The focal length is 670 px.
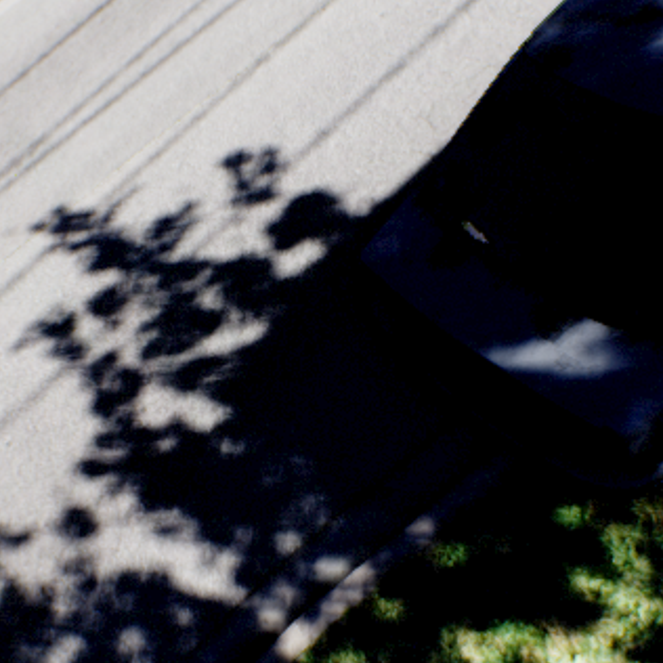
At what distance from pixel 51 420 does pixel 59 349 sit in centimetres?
64

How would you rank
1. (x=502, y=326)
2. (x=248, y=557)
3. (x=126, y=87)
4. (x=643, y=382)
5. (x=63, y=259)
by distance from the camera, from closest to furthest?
(x=643, y=382) → (x=502, y=326) → (x=248, y=557) → (x=63, y=259) → (x=126, y=87)

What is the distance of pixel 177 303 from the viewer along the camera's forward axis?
5260mm

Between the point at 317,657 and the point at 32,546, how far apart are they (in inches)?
89.1

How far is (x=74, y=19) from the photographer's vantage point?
7971 mm

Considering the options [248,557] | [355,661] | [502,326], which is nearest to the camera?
[502,326]

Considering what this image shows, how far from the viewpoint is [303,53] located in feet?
20.7

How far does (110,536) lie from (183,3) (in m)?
5.71

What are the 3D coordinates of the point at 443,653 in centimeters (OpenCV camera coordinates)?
(57, 166, 335)

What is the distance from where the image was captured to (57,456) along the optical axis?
4.87 m

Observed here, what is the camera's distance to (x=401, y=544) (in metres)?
3.70

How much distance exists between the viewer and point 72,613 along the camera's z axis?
418cm

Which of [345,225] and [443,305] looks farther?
[345,225]

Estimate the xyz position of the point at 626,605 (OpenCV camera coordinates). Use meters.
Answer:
(1.43, 1.34, 3.23)

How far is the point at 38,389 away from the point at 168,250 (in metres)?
1.52

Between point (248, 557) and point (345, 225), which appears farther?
point (345, 225)

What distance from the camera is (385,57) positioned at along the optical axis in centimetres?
593

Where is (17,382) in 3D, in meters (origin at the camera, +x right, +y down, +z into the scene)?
(-2.55, 0.43, 5.35)

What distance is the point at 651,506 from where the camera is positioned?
11.2ft

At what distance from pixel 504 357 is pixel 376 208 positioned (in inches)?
98.7

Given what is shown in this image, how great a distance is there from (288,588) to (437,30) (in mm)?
4675

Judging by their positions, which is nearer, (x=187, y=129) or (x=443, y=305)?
(x=443, y=305)

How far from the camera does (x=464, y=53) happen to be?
18.5ft
